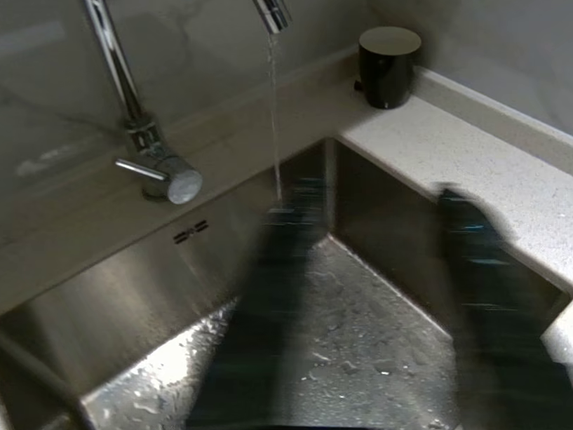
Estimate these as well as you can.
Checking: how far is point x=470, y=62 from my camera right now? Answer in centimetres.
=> approx. 61.9 centimetres
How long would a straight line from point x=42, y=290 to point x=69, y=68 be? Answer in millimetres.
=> approx. 242 millimetres
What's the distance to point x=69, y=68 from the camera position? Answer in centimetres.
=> approx. 51.5 centimetres
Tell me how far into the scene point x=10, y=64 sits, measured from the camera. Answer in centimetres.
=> approx. 48.3 centimetres
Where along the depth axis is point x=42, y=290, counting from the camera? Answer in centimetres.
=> approx. 51.7 centimetres
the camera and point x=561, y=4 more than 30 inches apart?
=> no
